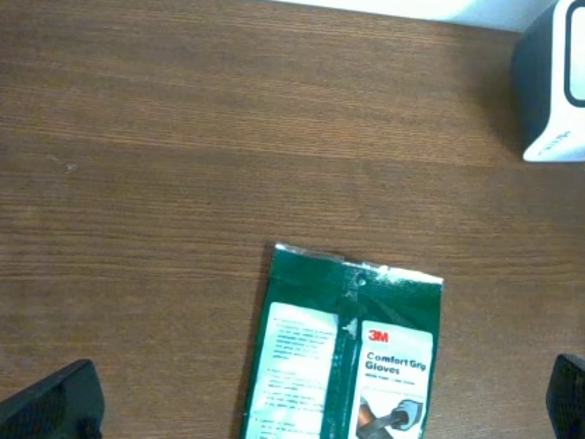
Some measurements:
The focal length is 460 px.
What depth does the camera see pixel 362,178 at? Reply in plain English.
From the viewpoint of this photo, pixel 362,178 is 38.0 centimeters away.
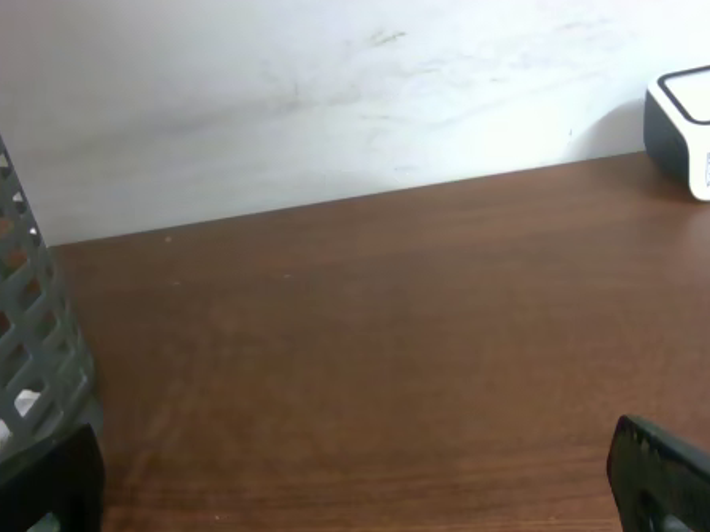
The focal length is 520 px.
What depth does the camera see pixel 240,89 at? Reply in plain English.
From the viewpoint of this photo, pixel 240,89 is 59.1 centimeters away.
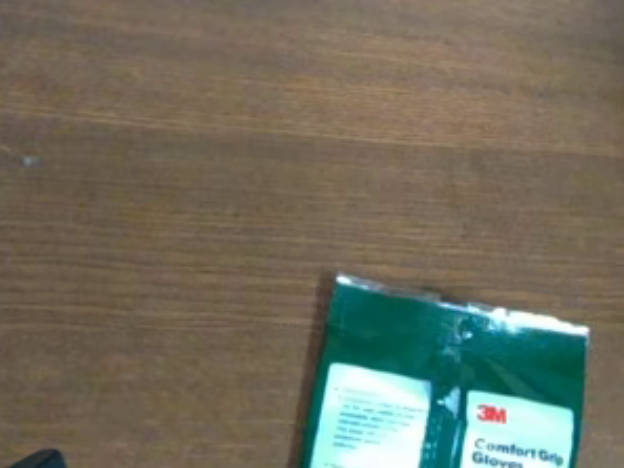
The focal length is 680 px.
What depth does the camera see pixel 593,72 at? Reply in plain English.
From the viewpoint of this photo, pixel 593,72 is 39.8 centimeters away.
